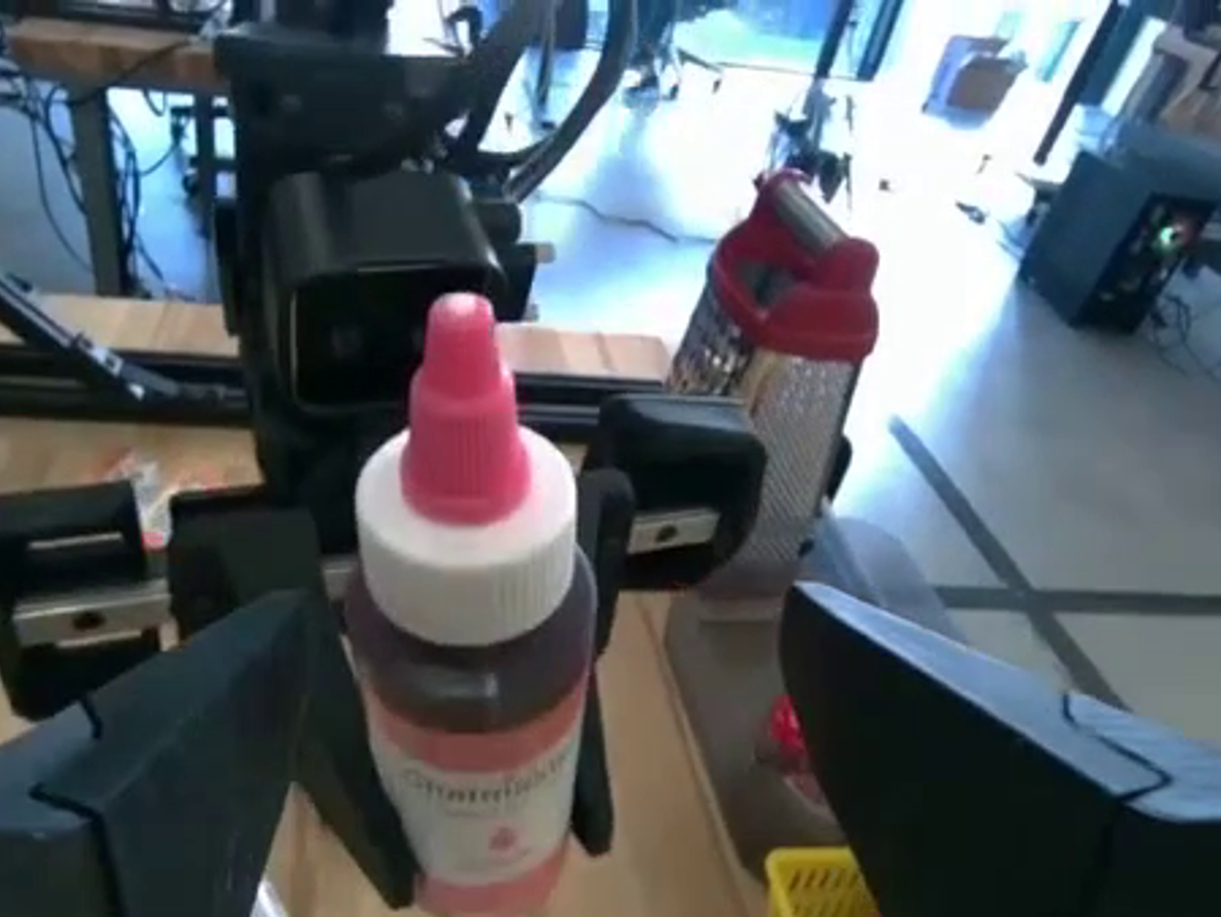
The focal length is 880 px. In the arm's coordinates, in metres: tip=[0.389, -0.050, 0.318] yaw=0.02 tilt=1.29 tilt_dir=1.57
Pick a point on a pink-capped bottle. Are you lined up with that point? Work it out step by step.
Pink-capped bottle: at (473, 587)
Spot straight below the gripper: (562, 656)
Offset right in the picture ≈ -0.012 m
Offset up in the picture ≈ -0.004 m
Picture right, in the arm's axes = (cos(yaw), sin(yaw)) = (cos(0.02), sin(0.02)) = (1.000, 0.020)
Picture up, in the arm's axes = (-sin(yaw), cos(yaw)) = (-0.020, 1.000)
Move = offset right · picture right + offset up · picture up = -0.012 · (1.000, 0.020) + (-0.004) · (-0.020, 1.000) = (-0.012, -0.004) m
New position = tip + move = (0.389, -0.050) + (-0.012, -0.004) = (0.377, -0.054) m
Length of the move = √((-0.012)² + (-0.004)²) = 0.013 m
Lined up (within 0.02 m)? 0.013 < 0.02, so yes
